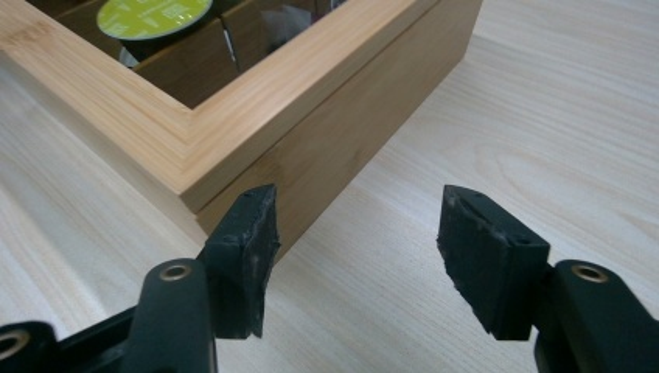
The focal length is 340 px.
[request] distance from camera to the spot at (x=182, y=36), in mm?
[reply] 156
[request] Is the spot at (x=86, y=221) nearer the camera than the spot at (x=132, y=64) is? (Y/N)
[reply] N
[request] What is the direct line distance between the spot at (x=132, y=64) and the spot at (x=86, y=221), in mm?
[reply] 94
